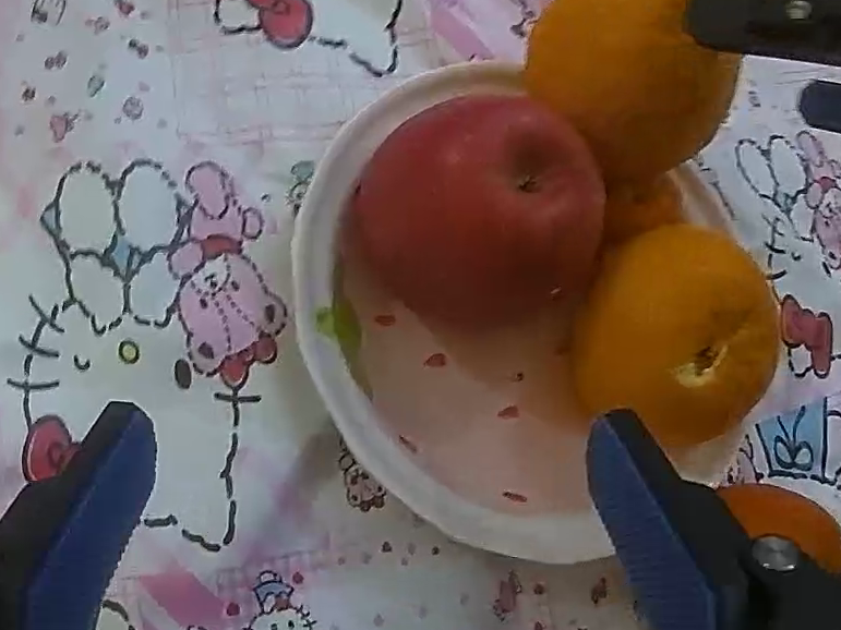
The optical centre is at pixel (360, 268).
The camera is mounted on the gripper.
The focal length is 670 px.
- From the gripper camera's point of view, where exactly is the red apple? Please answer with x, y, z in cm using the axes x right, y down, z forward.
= 3.4, -0.6, 19.9
